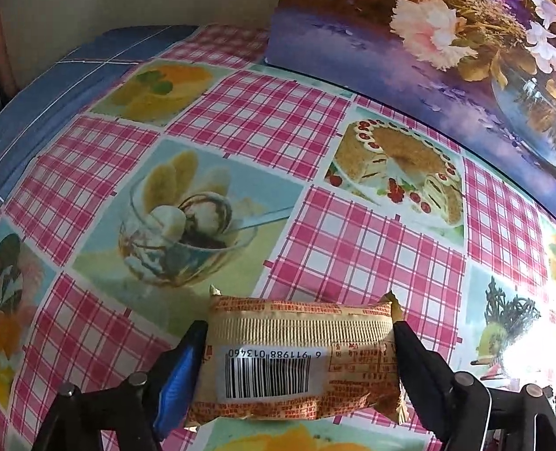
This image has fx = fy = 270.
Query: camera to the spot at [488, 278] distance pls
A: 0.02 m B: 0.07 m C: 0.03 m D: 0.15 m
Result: D
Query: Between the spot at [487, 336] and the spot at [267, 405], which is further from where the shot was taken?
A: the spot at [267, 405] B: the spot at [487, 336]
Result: B
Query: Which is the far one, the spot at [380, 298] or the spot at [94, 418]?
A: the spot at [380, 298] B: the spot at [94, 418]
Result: A
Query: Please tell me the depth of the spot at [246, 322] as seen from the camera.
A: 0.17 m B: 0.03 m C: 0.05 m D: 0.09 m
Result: D
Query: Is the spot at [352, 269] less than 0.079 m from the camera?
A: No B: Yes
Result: A
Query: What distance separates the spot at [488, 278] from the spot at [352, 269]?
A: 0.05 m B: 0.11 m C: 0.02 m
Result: B
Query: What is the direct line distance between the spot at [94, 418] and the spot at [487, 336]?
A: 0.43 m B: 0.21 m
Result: B
